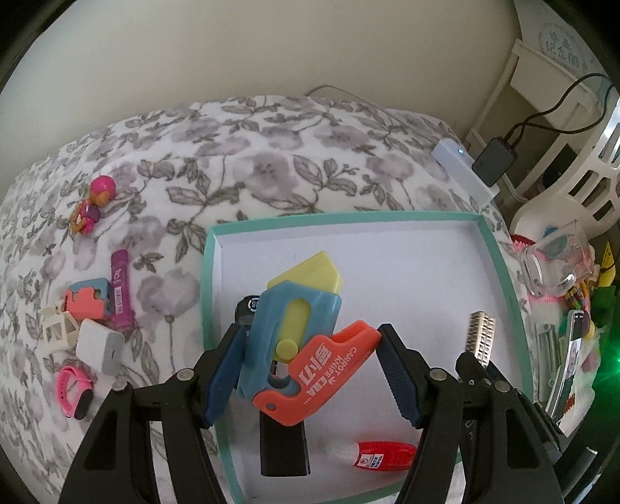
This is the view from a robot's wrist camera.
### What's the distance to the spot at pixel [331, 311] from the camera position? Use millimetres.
I'd estimate 109 millimetres.

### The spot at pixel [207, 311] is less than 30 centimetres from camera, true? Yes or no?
Yes

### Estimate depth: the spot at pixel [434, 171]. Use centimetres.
The camera is 28.9 centimetres from the spot at pixel [434, 171].

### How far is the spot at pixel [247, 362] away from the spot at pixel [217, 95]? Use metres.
Around 0.455 metres.

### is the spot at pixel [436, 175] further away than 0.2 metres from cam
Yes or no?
Yes

